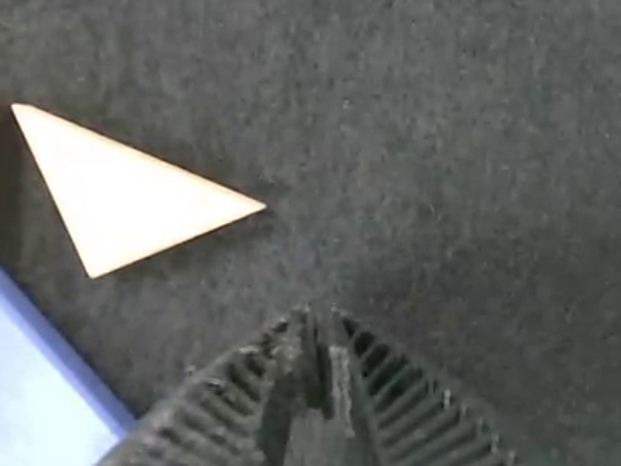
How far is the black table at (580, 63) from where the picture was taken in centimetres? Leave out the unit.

13.2

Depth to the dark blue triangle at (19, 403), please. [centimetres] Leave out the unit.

13.8

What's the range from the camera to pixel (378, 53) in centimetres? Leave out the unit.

13.6

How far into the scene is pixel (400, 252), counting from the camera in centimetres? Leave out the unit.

13.7

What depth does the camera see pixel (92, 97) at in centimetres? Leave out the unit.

14.2

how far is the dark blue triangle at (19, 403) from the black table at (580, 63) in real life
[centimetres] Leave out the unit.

12.6

